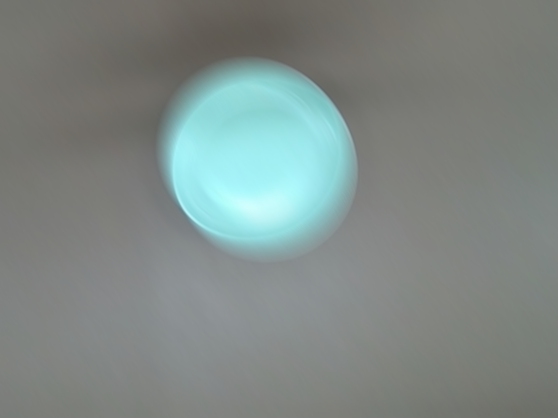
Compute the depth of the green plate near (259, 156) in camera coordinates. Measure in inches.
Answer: 21.4 inches
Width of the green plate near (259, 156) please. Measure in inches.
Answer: 7.8 inches
